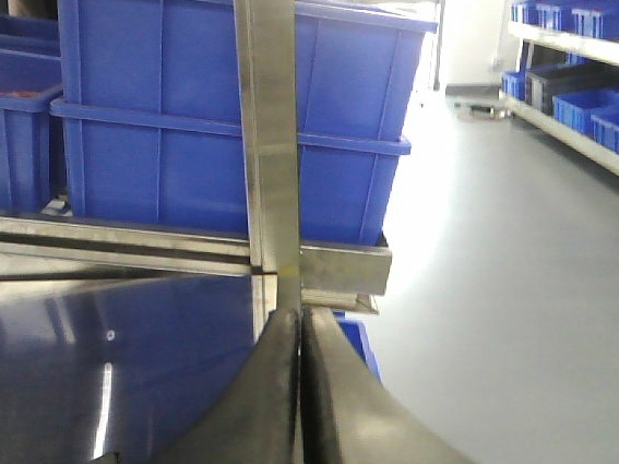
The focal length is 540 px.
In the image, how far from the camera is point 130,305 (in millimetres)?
636

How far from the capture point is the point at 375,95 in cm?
72.4

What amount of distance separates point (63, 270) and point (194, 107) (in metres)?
0.27

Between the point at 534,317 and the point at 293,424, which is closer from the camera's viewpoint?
the point at 293,424

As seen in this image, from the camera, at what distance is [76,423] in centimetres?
47.1

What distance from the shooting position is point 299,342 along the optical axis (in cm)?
10.5

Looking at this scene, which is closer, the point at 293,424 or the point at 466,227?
the point at 293,424

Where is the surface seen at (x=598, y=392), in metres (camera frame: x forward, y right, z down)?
(1.876, 0.972, 0.539)

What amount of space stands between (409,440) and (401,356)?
6.612 feet

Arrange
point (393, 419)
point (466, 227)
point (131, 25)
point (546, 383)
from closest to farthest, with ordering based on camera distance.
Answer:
1. point (393, 419)
2. point (131, 25)
3. point (546, 383)
4. point (466, 227)

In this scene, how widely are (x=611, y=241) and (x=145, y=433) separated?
2920 mm

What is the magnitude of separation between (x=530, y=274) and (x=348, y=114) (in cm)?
208.4

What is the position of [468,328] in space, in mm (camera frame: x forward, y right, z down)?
(2182, 631, 380)

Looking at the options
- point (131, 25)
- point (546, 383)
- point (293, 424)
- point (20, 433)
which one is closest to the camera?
point (293, 424)

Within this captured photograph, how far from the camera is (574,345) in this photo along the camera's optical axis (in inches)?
82.57

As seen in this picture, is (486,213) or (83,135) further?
(486,213)

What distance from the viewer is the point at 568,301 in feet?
7.72

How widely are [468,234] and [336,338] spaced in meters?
2.93

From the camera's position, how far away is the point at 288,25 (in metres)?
0.58

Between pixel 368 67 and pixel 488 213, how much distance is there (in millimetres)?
2613

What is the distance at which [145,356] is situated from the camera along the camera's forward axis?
21.79 inches

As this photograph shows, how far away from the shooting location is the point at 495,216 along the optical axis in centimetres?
310.7

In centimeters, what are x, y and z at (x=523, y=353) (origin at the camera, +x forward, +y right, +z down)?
(205.3, 79.2, 44.8)
